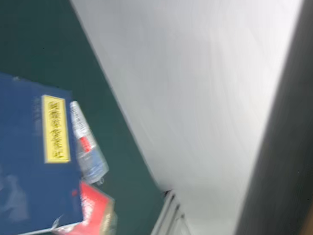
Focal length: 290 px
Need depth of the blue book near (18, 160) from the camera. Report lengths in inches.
About 16.3 inches.
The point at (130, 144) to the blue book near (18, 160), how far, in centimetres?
About 26.2 centimetres.
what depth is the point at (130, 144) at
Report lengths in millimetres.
About 653 millimetres.
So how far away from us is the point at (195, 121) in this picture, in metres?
About 0.688 metres.
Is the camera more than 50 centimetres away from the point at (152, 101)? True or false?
True.
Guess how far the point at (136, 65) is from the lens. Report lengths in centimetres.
About 69.4 centimetres.
